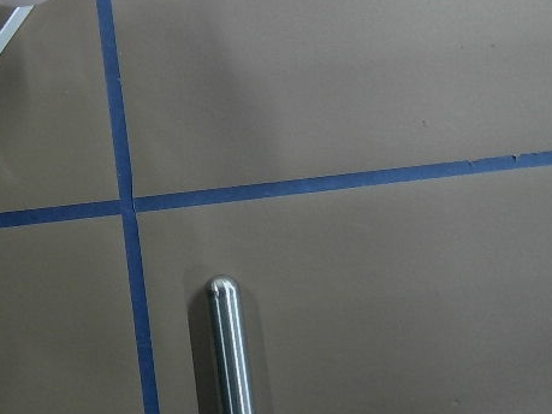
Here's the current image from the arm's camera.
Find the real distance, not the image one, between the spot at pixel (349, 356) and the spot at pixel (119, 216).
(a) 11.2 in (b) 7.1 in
b

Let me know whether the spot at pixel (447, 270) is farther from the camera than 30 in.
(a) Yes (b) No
b

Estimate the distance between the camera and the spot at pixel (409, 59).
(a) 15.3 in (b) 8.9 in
a

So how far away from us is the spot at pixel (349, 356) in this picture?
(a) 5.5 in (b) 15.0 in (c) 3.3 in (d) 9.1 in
b

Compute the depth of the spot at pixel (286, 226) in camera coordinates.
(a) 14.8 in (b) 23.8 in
a

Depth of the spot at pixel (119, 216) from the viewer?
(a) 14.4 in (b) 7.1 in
a

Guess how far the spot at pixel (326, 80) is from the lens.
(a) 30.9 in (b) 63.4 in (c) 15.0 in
c

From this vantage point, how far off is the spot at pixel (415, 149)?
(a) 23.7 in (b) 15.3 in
b

